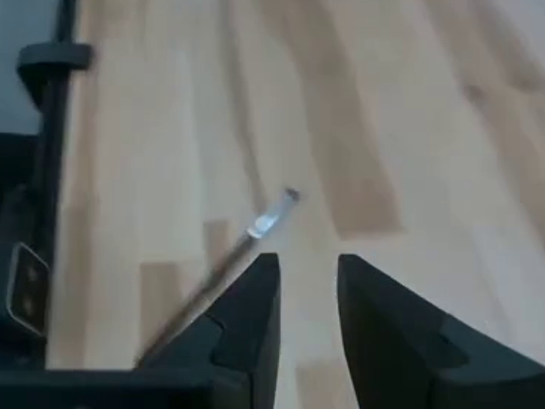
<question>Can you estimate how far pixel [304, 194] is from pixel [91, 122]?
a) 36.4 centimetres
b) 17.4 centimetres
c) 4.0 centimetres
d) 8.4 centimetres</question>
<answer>b</answer>
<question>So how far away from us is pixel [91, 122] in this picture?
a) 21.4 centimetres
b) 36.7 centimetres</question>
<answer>b</answer>
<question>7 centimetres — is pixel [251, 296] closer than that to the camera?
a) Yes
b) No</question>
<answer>b</answer>
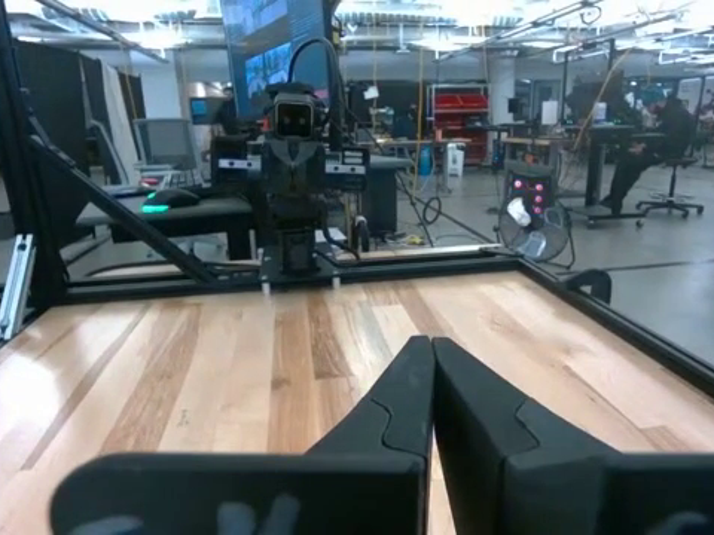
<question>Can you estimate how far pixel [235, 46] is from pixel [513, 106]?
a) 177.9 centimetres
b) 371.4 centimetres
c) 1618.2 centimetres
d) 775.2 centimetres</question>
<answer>b</answer>
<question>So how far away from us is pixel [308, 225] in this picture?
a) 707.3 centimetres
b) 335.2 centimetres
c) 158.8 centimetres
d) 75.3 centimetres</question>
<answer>d</answer>
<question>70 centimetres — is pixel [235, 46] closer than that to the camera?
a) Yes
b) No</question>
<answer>b</answer>
